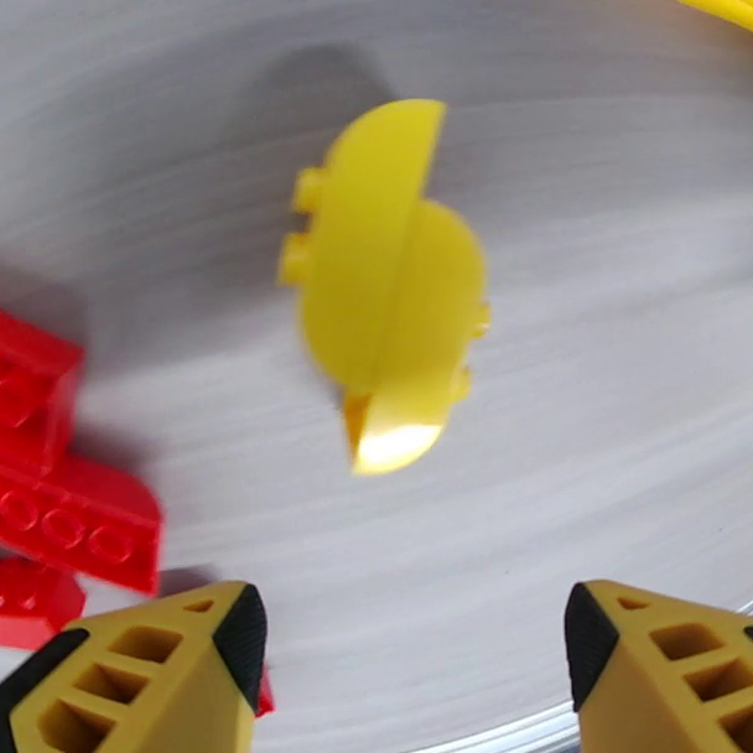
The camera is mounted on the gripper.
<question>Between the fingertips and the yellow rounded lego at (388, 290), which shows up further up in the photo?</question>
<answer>The yellow rounded lego at (388, 290).</answer>
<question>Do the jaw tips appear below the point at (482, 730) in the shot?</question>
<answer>No.</answer>
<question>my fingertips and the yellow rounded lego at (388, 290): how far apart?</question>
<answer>0.065 metres.</answer>
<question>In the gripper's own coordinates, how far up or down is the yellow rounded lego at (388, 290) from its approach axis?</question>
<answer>Up 0.049 metres.</answer>
